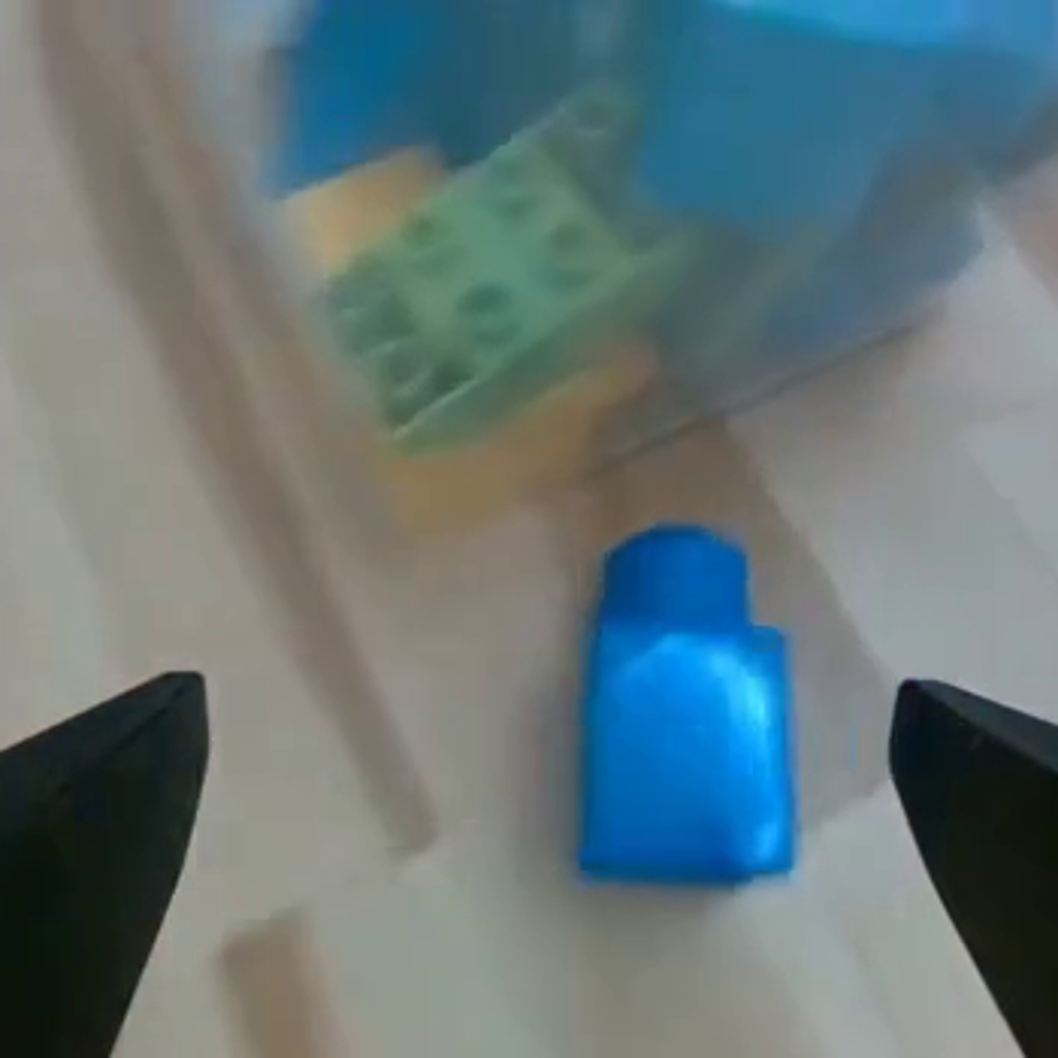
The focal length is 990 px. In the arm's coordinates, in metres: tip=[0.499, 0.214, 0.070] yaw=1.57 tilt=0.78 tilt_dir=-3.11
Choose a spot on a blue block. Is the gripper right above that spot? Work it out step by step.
Blue block: at (687, 690)
Spot straight below the gripper: (531, 822)
Offset right in the image ~ 0.024 m
Offset up in the image ~ 0.016 m
Image right, in the arm's axes = (cos(yaw), sin(yaw)) = (cos(1.57), sin(1.57)) = (0.001, 1.000)
Image up, in the arm's axes = (-sin(yaw), cos(yaw)) = (-1.000, 0.001)
Move = offset right * image right + offset up * image up = 0.024 * (0.001, 1.000) + 0.016 * (-1.000, 0.001) = (-0.016, 0.024) m
Goal = tip + move = (0.499, 0.214) + (-0.016, 0.024) = (0.483, 0.238) m
Length of the move = sqrt((-0.016)**2 + 0.024**2) = 0.029 m
Lined up (within 0.02 m)? 0.029 >= 0.02, so no
